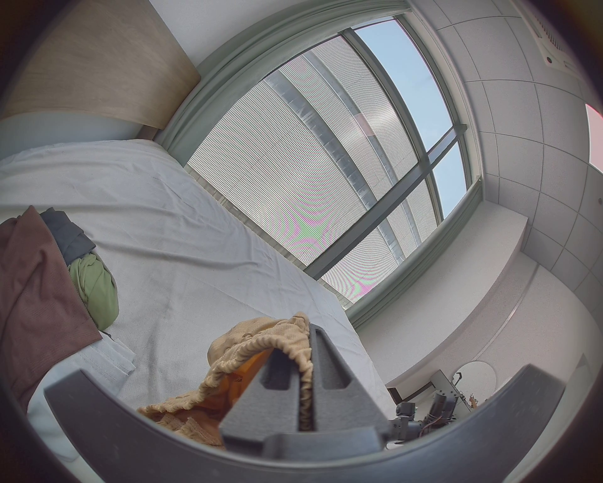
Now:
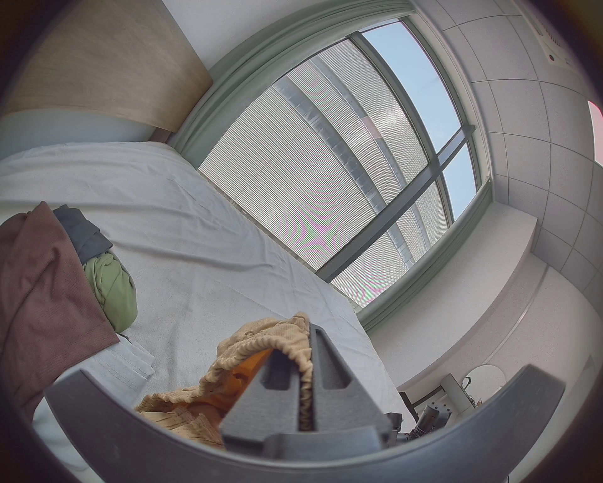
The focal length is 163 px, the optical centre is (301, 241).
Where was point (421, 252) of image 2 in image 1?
[411, 249]
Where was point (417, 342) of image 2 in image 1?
[407, 339]
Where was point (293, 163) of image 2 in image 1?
[282, 159]
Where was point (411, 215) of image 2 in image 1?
[402, 212]
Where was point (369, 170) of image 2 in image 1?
[360, 167]
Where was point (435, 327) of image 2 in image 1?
[424, 324]
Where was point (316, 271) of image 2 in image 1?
[305, 268]
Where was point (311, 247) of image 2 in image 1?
[302, 244]
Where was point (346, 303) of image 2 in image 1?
[335, 300]
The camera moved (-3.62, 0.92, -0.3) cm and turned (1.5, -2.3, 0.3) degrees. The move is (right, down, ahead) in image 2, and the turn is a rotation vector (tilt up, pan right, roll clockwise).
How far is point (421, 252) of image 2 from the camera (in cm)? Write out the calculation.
Same point in image 1: (411, 249)
Lens distortion: too large to triangulate
Estimated depth: about 170.2 cm
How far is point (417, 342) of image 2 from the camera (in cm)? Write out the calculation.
Same point in image 1: (407, 339)
Lens distortion: too large to triangulate
Estimated depth: about 138.2 cm
